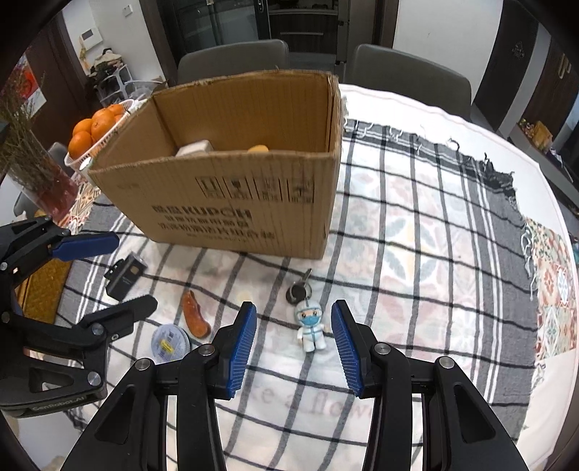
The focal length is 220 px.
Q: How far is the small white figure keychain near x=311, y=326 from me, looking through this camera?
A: 0.202 m
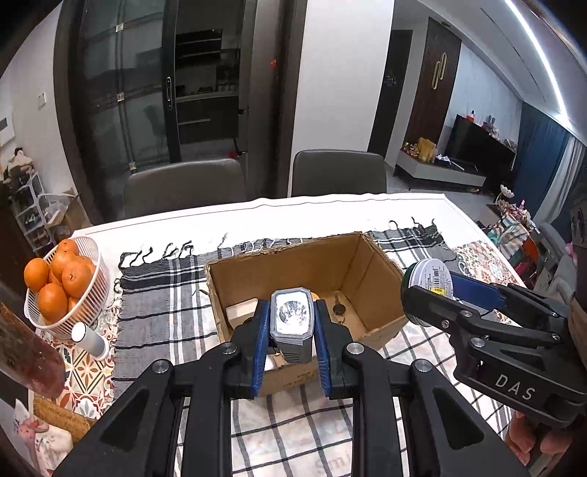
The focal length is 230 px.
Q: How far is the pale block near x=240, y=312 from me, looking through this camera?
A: 0.320 m
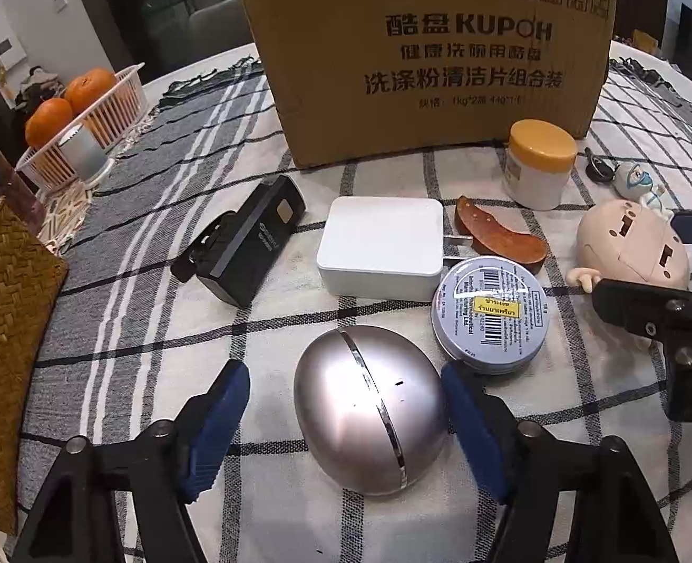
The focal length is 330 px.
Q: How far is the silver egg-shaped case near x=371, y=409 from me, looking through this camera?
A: 0.092 m
